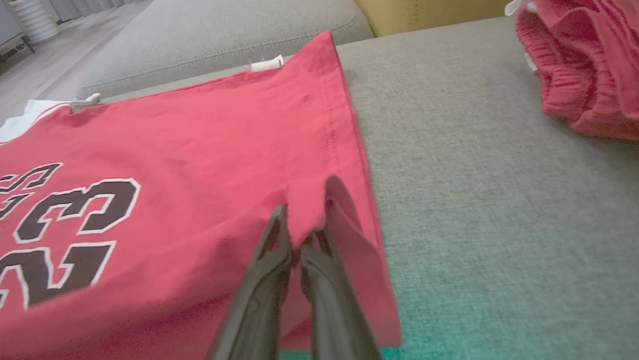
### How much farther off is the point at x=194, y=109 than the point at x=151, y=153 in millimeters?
~43mm.

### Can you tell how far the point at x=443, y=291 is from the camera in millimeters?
~118mm.

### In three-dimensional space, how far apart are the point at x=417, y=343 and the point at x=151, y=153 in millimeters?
~189mm.

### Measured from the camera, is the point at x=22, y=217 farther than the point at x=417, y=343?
Yes.

